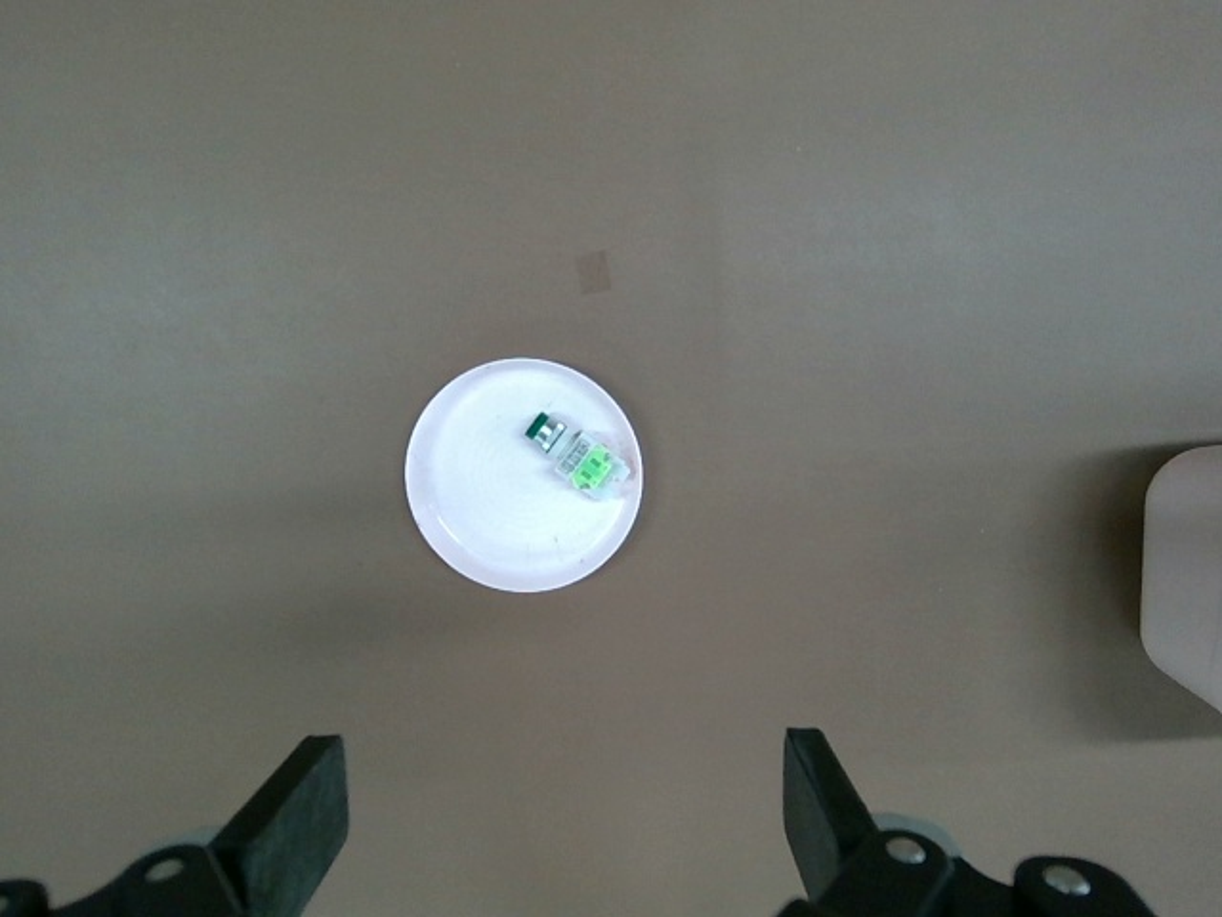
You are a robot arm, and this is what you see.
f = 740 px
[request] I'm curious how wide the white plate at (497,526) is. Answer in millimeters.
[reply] 185 millimeters.
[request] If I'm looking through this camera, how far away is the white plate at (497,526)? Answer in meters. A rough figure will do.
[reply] 0.59 meters.
